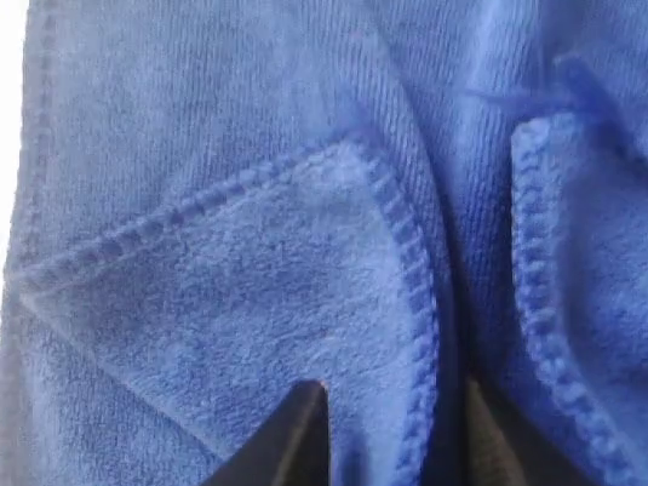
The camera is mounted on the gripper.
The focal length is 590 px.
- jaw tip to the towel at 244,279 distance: 4 cm
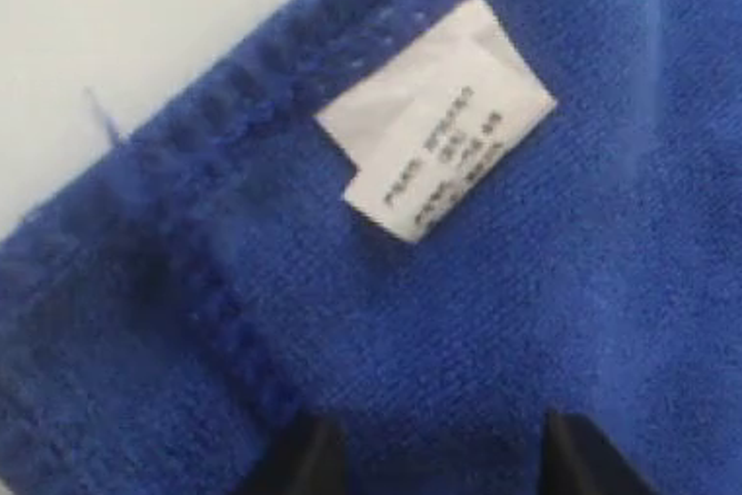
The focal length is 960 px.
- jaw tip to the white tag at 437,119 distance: 5 cm
